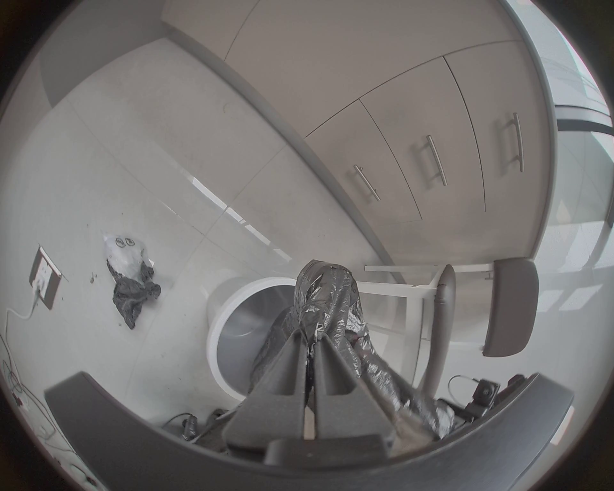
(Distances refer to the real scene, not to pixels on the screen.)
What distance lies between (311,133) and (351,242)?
0.508 m

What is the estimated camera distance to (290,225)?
56.9cm

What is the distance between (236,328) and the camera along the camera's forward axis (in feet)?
1.404

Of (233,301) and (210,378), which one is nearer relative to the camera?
(233,301)

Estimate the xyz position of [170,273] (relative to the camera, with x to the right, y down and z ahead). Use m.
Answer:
(-0.341, 0.068, 0.339)

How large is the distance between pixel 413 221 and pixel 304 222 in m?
0.414

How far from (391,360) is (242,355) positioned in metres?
1.074

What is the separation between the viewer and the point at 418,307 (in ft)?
1.065

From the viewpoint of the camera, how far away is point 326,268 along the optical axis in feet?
0.381

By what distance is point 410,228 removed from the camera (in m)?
0.591

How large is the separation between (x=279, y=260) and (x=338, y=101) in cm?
49.2

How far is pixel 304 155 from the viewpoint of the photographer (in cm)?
59.6

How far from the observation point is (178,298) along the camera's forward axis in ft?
1.135

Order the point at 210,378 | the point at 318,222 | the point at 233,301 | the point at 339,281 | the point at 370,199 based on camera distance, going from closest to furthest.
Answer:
the point at 339,281
the point at 233,301
the point at 210,378
the point at 370,199
the point at 318,222

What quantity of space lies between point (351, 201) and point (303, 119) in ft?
1.290

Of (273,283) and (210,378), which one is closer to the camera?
(273,283)

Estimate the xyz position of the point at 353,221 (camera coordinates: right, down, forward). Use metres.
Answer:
(0.230, -0.123, 0.796)

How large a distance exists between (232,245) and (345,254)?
1.624 ft

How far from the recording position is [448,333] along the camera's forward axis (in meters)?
0.264

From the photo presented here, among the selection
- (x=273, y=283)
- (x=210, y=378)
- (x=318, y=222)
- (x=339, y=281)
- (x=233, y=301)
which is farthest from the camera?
(x=318, y=222)

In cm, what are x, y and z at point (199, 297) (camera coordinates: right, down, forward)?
(-28.4, 13.4, 37.8)

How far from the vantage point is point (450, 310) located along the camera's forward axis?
26.7 cm
